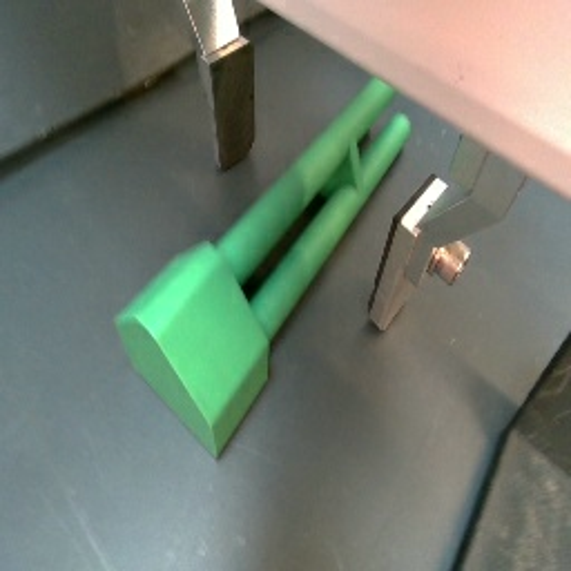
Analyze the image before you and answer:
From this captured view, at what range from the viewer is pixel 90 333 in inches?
4.95

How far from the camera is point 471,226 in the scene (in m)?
0.09

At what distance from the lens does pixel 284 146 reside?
0.590 feet

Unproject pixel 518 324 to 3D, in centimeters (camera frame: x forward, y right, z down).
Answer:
(13.6, 9.4, 1.1)

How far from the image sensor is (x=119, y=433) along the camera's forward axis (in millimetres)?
110

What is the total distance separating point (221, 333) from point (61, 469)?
60 mm

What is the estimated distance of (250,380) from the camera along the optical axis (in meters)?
0.10

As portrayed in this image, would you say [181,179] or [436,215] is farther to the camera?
[181,179]

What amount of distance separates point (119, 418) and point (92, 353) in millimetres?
22

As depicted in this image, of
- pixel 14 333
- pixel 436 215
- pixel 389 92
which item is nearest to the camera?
pixel 436 215

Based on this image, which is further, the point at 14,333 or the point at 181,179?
the point at 181,179

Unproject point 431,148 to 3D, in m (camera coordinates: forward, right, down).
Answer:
(0.185, 0.081, -0.056)

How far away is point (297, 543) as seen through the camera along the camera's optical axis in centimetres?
9.8

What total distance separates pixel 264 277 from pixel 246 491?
0.06 metres

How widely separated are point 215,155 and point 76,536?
0.417 ft

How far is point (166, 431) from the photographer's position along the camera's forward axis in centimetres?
11.1

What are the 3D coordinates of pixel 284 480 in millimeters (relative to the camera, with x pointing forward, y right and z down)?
(106, 2, 44)

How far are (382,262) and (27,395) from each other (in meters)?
0.12

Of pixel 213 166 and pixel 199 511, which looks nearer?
pixel 199 511

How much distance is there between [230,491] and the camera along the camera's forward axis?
104 millimetres

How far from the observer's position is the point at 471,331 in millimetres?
133

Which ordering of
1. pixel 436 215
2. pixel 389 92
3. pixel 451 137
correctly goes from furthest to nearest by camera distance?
1. pixel 451 137
2. pixel 389 92
3. pixel 436 215

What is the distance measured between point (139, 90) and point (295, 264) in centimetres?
13.7
